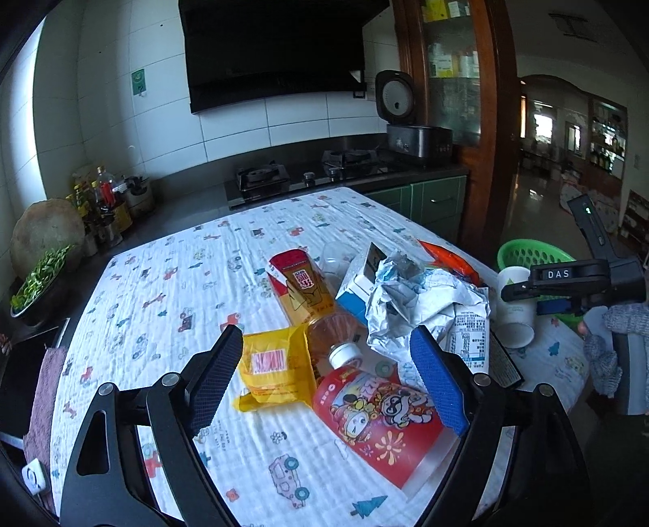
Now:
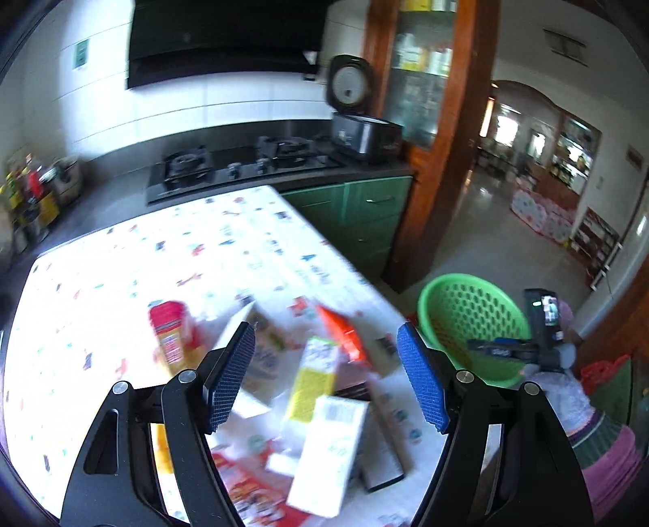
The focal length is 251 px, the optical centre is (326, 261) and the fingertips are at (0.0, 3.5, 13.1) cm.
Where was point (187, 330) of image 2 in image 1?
[315, 267]
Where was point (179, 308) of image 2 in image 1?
[304, 253]
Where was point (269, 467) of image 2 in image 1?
[402, 381]
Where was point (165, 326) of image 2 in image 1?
[293, 265]
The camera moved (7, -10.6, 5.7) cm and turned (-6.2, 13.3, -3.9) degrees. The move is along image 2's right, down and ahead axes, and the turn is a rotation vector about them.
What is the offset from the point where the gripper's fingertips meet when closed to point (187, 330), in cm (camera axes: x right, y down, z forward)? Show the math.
Match in image 1: (315, 267)
Lens distortion: too large to triangulate
Depth ≈ 24.0 cm
Right of the camera ≈ -15.4 cm
Down from the camera ≈ 7.6 cm
Offset = (right, down, depth) - fingertips = (-15.4, 7.6, 24.0) - (0.0, 3.5, 13.1) = (-15.4, 4.1, 10.9) cm
Between the fingers? no
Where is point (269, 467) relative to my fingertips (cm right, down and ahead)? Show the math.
Match in image 1: (402, 381)
Lens distortion: too large to triangulate
Depth ≈ 16.7 cm
Right of the camera ≈ -5.2 cm
Down from the camera ≈ 18.8 cm
Offset = (right, down, depth) - fingertips = (-5.2, 18.8, 16.7) - (0.0, 3.5, 13.1) = (-5.2, 15.3, 3.6) cm
Between the fingers? no
